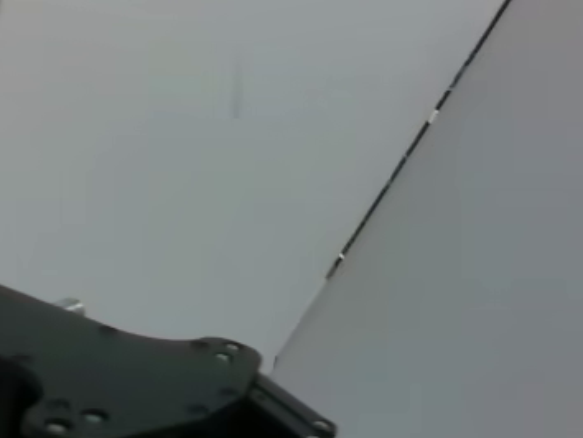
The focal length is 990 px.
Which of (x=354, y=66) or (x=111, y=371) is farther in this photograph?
(x=354, y=66)

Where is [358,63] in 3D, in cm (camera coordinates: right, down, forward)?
(5.5, -12.9, 83.3)

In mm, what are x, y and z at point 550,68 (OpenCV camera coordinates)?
(198, -115, 777)

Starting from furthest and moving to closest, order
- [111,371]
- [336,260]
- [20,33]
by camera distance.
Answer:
1. [336,260]
2. [20,33]
3. [111,371]

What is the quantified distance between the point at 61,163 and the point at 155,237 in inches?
3.77

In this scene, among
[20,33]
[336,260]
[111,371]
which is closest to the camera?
[111,371]

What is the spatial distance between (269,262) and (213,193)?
0.079 m

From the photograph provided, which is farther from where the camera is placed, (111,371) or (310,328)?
(310,328)

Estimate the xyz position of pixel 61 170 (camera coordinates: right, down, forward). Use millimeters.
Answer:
(-172, -36, 744)

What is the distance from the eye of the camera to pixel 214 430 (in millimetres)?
210

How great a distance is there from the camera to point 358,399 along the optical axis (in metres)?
0.759

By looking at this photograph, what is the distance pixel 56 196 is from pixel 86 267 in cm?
6.0

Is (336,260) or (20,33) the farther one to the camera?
(336,260)

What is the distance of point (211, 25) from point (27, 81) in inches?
5.91

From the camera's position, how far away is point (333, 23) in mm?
818

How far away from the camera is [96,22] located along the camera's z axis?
29.12 inches

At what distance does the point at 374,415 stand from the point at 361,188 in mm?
209

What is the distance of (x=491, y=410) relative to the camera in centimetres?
67.1

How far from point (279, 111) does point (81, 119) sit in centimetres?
16.3

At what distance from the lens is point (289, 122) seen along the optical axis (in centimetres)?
82.1

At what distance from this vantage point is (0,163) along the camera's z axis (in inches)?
28.41

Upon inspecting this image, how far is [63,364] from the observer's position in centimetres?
21.1

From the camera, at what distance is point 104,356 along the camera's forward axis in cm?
21.9
